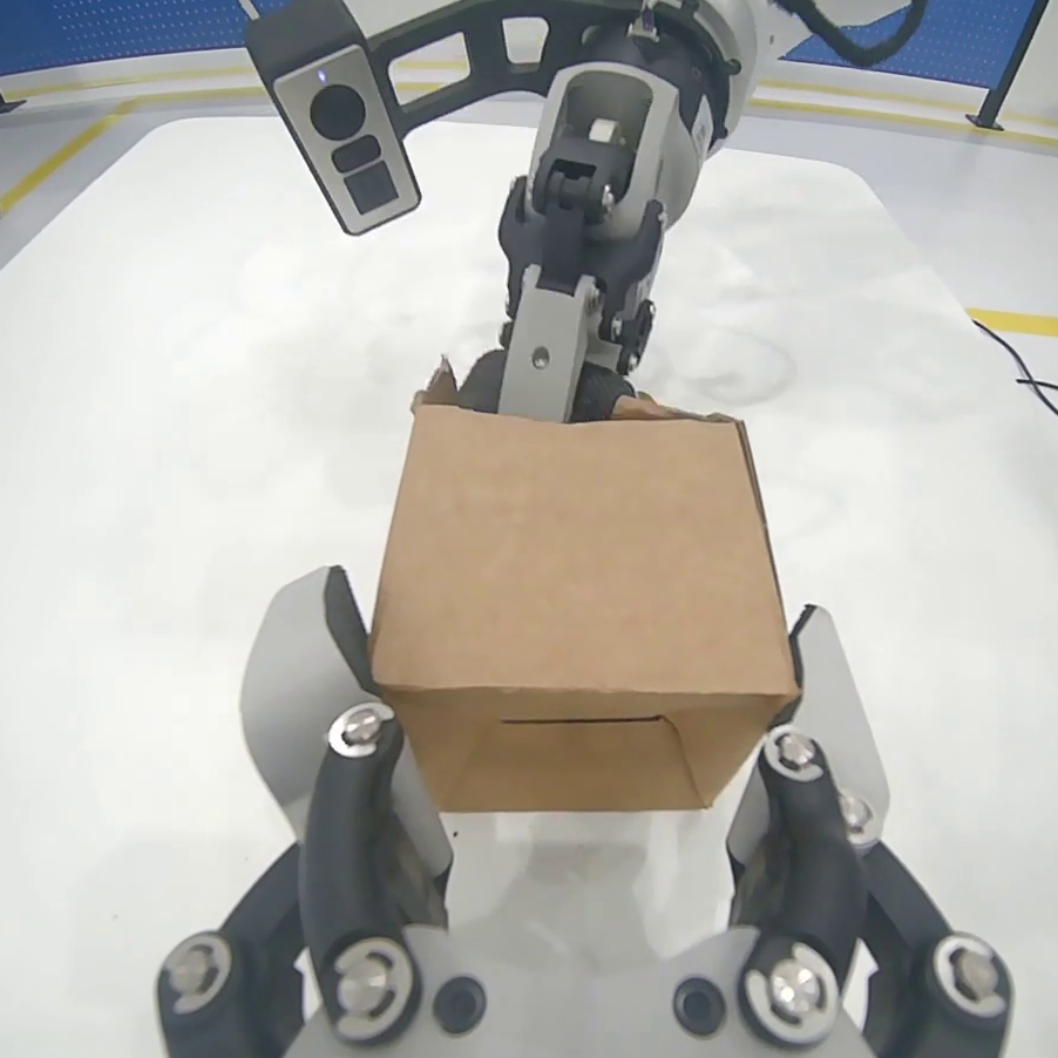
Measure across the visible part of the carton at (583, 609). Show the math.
Real size: about 7.5 cm
Edge pixels: (375, 609), (782, 609)
Size in pixels = 782 - 375 = 407 px
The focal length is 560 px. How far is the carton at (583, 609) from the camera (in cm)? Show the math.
Depth = focal length * real size / size in pixels = 560 * 7.5 / 407 = 10.3 cm
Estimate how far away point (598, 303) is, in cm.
16.9
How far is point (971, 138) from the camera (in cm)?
226.3
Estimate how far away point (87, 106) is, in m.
2.121
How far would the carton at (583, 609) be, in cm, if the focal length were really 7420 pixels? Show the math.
Depth = focal length * real size / size in pixels = 7420 * 7.5 / 407 = 136.7 cm
